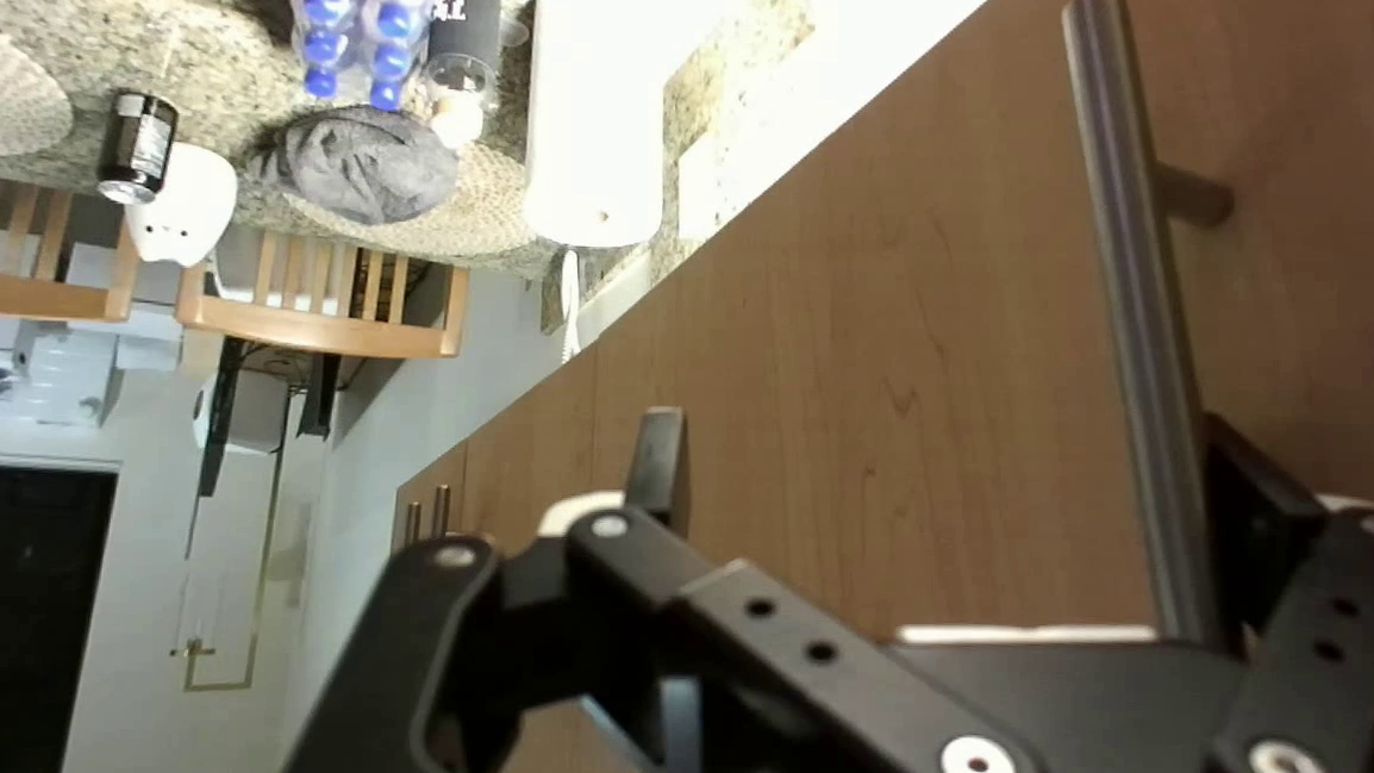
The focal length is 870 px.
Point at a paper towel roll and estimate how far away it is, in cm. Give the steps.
Pixel: (595, 81)
Edges: (528, 110), (663, 116)
Size in the image = sqrt((663 - 528)**2 + (116 - 110)**2) = 135 px
True size ~ 15.5 cm
Depth = focal length * true size / size in the image = 870 * 15.5 / 135 = 99.9 cm
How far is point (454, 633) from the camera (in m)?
0.094
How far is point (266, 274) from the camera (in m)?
1.603
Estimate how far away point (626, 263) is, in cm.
129.5
